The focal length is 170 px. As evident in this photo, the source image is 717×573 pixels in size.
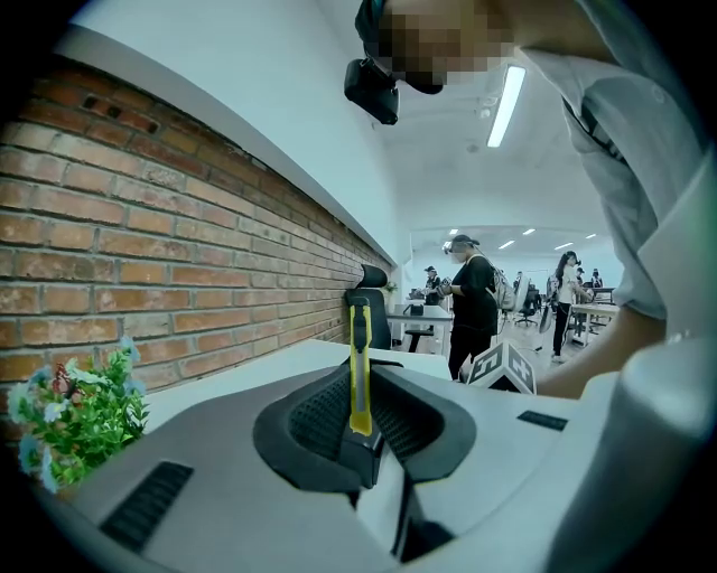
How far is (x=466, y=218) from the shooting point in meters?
2.79

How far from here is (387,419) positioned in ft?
0.27

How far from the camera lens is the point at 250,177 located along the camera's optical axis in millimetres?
475

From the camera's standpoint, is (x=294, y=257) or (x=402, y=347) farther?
(x=402, y=347)

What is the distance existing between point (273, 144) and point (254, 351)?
2.291 feet

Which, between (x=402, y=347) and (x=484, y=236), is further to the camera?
(x=484, y=236)

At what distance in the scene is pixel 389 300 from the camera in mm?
1816

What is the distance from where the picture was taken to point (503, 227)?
2.65 metres

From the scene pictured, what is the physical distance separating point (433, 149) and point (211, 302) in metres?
3.44

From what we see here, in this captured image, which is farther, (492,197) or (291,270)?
(492,197)

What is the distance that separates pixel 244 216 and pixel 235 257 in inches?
5.74

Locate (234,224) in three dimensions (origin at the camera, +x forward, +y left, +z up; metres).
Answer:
(0.448, 0.400, 0.196)

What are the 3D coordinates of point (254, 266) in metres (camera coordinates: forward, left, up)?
(0.533, 0.369, 0.066)

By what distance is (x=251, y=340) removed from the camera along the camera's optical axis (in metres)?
0.51

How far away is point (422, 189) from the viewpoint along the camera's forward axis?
9.743 feet

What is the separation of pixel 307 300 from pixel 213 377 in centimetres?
52.5

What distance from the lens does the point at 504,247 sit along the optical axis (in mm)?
3606

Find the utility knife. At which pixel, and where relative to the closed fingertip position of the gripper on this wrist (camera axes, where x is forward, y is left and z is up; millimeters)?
(359, 359), offset (-3, 9, 4)
